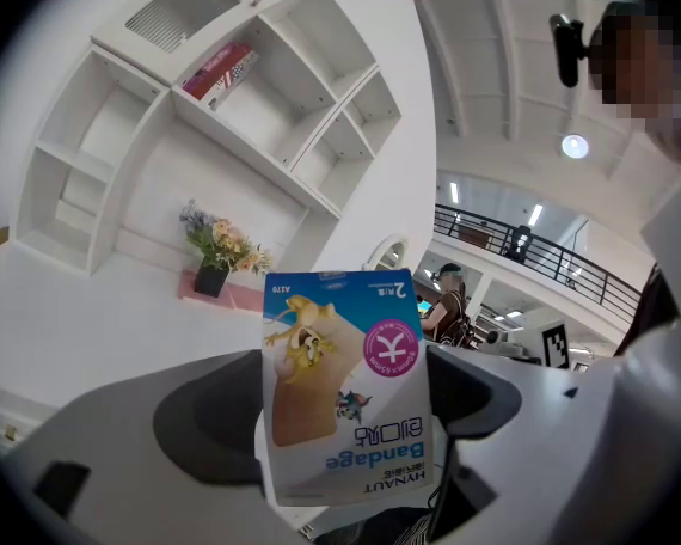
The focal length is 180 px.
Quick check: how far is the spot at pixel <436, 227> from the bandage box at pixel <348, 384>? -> 515cm
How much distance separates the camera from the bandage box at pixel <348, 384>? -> 8cm
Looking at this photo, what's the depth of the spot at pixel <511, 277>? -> 293cm
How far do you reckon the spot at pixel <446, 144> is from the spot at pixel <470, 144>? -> 72cm
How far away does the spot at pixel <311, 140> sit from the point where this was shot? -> 50cm
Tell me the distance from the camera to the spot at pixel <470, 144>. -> 381cm
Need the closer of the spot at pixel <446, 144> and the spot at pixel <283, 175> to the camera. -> the spot at pixel <283, 175>
